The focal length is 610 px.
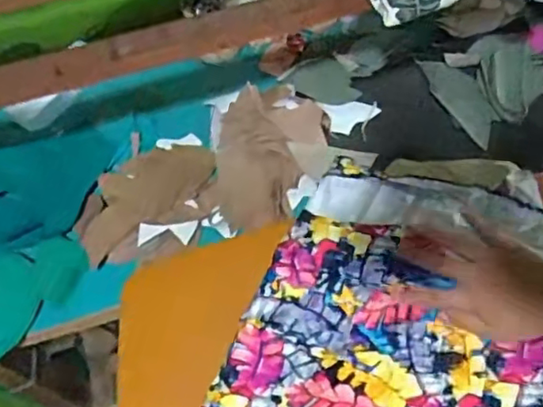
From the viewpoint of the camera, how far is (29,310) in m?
0.774

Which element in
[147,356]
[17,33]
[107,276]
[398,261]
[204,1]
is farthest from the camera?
[17,33]

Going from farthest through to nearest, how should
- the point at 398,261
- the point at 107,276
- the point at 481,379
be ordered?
the point at 107,276 > the point at 398,261 > the point at 481,379

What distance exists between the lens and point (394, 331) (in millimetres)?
558

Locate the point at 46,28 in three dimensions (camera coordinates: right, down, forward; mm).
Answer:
(-355, -284, 1015)

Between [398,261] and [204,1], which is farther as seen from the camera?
[204,1]

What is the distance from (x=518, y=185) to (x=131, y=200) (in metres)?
0.483

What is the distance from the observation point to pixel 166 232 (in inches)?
30.35

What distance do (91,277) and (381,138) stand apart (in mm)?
405

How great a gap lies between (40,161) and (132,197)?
6.12 inches

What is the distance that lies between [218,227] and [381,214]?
0.261m

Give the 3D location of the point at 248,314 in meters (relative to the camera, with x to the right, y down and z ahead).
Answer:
(-0.019, 0.100, 0.567)

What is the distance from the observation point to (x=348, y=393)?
21.02 inches

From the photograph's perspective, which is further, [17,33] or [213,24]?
[17,33]

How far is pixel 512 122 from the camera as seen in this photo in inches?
30.32

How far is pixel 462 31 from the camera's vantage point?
0.876 m

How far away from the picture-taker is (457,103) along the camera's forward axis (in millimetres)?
784

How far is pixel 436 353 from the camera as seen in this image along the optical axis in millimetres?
544

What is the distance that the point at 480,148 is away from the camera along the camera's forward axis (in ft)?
2.615

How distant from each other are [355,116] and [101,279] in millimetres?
384

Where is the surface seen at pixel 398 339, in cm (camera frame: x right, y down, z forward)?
(11.8, 12.5, 55.5)

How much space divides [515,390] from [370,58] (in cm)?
52.4

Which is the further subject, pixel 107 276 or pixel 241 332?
pixel 107 276
